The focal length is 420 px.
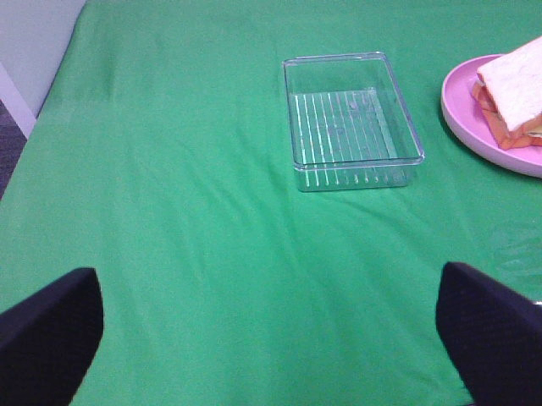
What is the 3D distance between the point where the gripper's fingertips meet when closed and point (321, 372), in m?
0.25

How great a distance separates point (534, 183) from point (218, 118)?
0.37 meters

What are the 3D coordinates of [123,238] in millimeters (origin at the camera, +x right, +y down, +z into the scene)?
(-150, 55, 430)

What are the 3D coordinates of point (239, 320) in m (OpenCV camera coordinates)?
(-0.026, 0.120, 0.370)

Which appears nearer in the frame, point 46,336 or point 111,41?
point 46,336

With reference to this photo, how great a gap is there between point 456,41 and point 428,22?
0.06 m

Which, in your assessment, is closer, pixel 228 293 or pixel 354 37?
pixel 228 293

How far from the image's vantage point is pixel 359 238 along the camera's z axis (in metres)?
0.42

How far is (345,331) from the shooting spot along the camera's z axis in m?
0.36

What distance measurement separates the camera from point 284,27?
676 mm

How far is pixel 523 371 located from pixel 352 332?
289 mm

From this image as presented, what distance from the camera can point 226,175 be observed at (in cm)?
47.9

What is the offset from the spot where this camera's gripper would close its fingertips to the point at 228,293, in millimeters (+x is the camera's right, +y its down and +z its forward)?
(-38, 69, 266)

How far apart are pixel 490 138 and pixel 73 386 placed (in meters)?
0.51

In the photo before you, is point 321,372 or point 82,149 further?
point 82,149

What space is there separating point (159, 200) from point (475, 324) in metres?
0.40

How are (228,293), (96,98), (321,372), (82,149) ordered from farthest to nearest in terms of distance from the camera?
1. (96,98)
2. (82,149)
3. (228,293)
4. (321,372)

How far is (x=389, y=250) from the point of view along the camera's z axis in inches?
16.09

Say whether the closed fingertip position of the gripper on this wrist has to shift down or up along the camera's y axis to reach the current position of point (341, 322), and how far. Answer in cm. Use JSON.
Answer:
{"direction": "down", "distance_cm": 8.9}

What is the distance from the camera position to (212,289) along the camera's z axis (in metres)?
0.39

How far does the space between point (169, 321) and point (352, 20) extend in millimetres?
543

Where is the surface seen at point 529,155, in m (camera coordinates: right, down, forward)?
(0.294, -0.033, 0.476)

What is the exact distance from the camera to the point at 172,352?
0.35 meters

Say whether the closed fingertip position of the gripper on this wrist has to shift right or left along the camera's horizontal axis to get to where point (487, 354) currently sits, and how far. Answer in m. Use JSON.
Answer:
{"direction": "right", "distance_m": 0.051}

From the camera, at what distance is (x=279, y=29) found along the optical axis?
0.67 m

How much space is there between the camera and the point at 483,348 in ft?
0.33

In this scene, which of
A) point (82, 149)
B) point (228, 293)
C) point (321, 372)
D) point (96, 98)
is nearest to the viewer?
point (321, 372)
